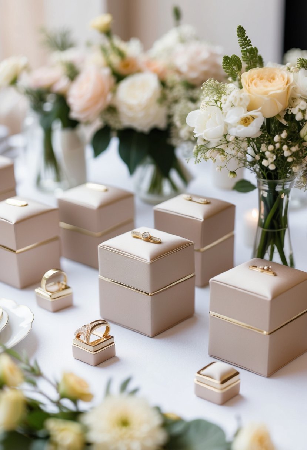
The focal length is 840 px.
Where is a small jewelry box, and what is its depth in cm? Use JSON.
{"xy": [201, 231], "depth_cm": 73.9}
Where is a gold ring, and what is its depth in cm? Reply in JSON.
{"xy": [90, 329], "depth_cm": 63.9}
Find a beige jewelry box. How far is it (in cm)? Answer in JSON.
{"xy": [146, 281], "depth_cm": 66.4}
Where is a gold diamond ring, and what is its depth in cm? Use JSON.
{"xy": [146, 237], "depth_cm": 68.5}
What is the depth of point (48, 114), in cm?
95.1
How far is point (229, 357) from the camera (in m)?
0.64
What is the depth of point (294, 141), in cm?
65.3
